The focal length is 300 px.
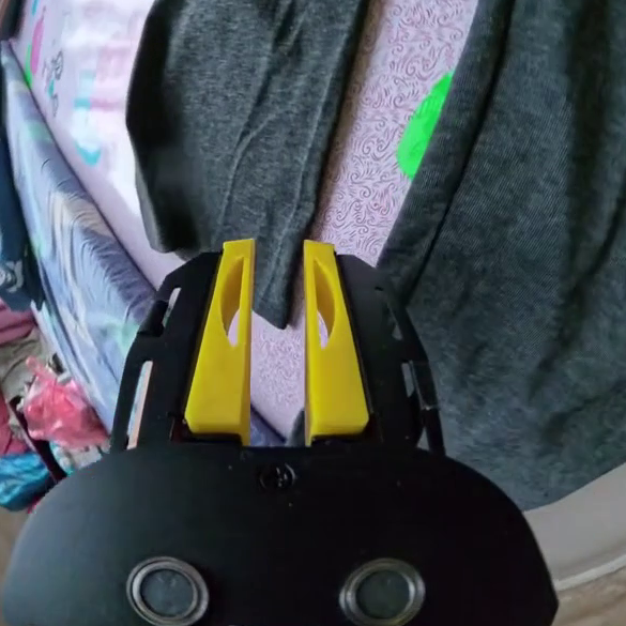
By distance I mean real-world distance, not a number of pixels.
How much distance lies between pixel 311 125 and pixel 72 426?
1.123m

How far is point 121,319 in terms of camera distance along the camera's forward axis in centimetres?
30.6

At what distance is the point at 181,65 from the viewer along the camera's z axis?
168mm

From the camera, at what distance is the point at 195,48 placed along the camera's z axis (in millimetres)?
156

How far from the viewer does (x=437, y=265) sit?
0.497 feet

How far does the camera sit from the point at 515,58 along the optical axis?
84 millimetres

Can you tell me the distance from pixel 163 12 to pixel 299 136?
0.181 metres

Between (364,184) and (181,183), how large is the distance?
0.158 m

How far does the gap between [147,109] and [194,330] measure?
0.239m

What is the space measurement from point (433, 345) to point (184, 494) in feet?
0.509

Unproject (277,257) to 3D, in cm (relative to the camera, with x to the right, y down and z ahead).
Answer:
(-2.5, -3.9, 20.7)

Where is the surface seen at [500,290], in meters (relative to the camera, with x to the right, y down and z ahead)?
(0.096, -0.008, 0.139)

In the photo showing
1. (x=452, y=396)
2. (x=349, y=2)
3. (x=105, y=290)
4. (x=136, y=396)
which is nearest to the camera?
(x=136, y=396)

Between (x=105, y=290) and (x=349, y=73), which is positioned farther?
(x=105, y=290)

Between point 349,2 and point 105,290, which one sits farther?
point 105,290

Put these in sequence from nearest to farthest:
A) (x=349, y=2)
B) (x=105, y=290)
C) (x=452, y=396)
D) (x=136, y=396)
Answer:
(x=136, y=396) < (x=349, y=2) < (x=452, y=396) < (x=105, y=290)

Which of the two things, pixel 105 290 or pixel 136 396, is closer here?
pixel 136 396

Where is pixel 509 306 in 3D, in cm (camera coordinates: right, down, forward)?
(10.3, 0.1, 14.0)

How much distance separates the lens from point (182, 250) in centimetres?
25.6

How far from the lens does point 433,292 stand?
0.521ft

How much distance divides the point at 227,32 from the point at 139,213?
21.1 cm

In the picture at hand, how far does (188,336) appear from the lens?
0.081m

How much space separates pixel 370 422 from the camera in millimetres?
72
